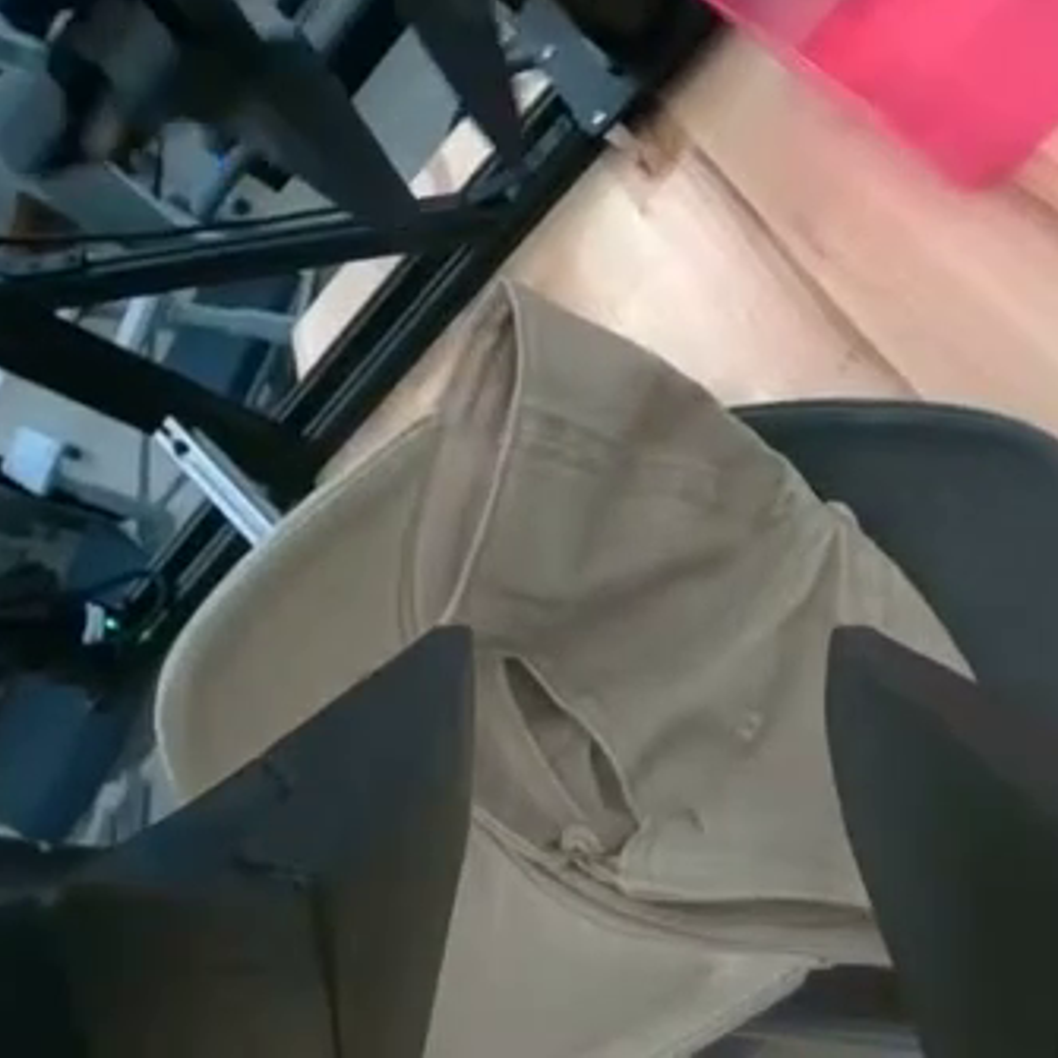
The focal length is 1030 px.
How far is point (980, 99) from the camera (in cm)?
41.3
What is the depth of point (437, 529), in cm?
26.2
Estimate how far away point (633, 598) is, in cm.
28.0
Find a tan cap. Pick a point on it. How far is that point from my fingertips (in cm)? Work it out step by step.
Where the fingertips would meet: pixel (663, 672), depth ~ 10.9 cm
Tan cap: pixel (604, 617), depth ~ 27.8 cm
Forward = object depth - fingertip depth = 27.8 - 10.9 = 16.9 cm
Right of the fingertips ~ 0.0 cm
Down from the fingertips ~ 1.4 cm
Straight-line distance = sqrt(forward**2 + right**2 + down**2) = sqrt(16.9**2 + 0.0**2 + 1.4**2) = 17.0 cm
